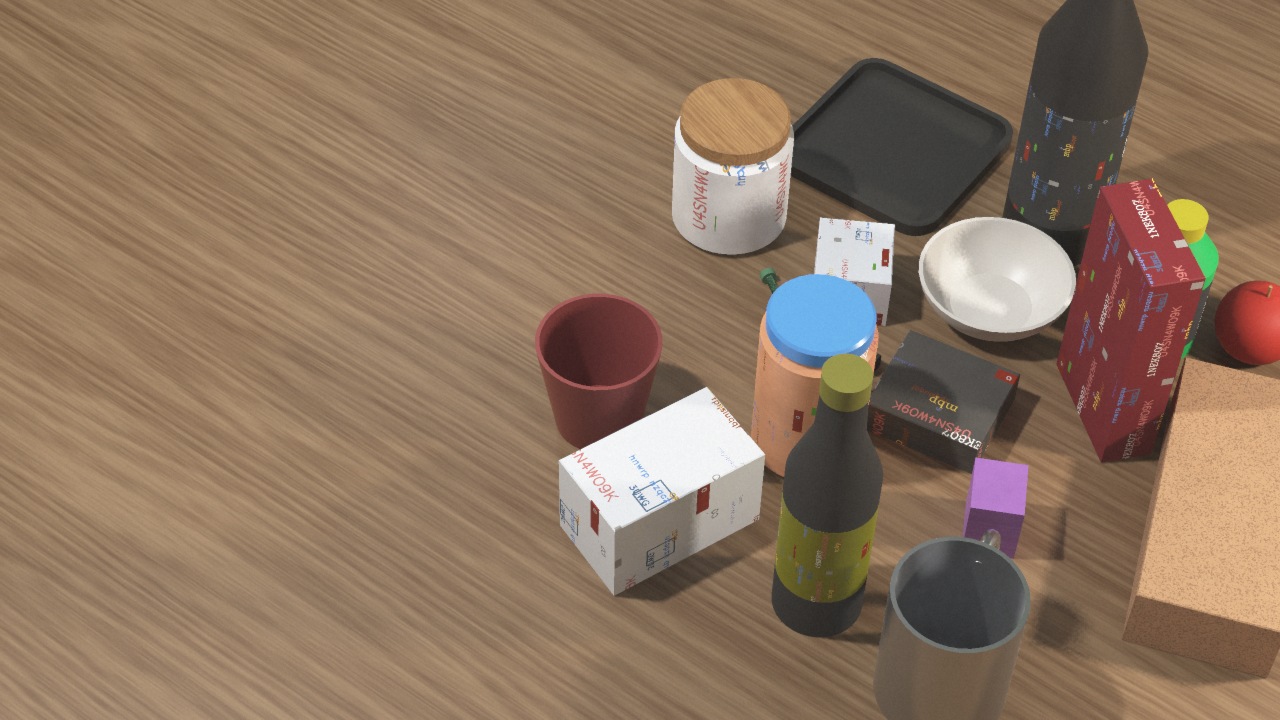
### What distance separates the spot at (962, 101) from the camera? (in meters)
1.76

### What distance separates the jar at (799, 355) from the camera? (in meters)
1.42

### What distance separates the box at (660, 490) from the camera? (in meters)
1.43

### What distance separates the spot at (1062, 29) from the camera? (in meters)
1.52

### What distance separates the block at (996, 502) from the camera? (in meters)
1.45

